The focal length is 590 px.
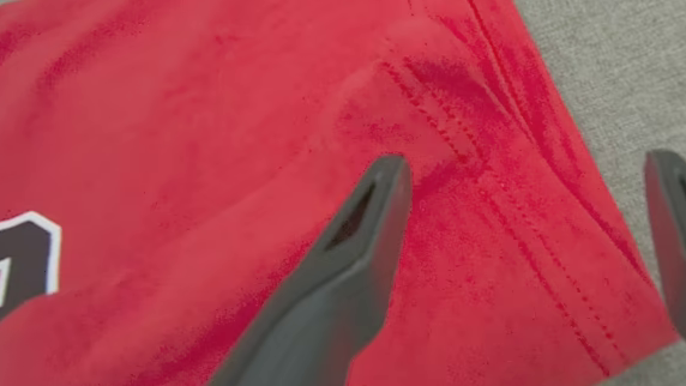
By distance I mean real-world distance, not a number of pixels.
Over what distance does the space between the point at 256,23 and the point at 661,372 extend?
16.5 cm

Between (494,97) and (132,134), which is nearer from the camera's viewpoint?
(494,97)

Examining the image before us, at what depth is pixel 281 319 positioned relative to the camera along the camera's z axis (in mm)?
80

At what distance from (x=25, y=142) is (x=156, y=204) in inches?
2.42

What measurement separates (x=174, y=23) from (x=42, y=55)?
49 millimetres

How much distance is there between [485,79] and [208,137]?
89 millimetres

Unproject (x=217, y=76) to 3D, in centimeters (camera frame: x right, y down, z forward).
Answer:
(-3.9, -3.8, 20.7)

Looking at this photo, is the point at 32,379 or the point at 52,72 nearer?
the point at 32,379

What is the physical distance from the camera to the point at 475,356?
0.14 metres

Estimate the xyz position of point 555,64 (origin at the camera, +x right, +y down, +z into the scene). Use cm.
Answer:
(6.1, -3.7, 16.2)

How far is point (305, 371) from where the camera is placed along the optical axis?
76mm

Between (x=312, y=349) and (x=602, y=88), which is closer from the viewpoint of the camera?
(x=312, y=349)

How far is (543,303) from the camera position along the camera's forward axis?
0.14 metres

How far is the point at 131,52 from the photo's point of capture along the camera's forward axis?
0.23m

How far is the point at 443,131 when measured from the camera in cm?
15.4

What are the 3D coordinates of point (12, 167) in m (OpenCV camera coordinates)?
(-0.104, -0.010, 0.224)

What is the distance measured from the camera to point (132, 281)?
0.18 m

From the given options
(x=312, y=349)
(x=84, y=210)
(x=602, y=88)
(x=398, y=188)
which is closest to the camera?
(x=312, y=349)

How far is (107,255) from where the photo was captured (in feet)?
0.64

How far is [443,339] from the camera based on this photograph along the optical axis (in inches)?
5.65

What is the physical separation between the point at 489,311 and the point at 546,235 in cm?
2.2

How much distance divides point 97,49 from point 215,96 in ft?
0.19

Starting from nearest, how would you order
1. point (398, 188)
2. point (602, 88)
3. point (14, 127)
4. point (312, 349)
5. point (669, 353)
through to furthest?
point (312, 349), point (398, 188), point (669, 353), point (602, 88), point (14, 127)
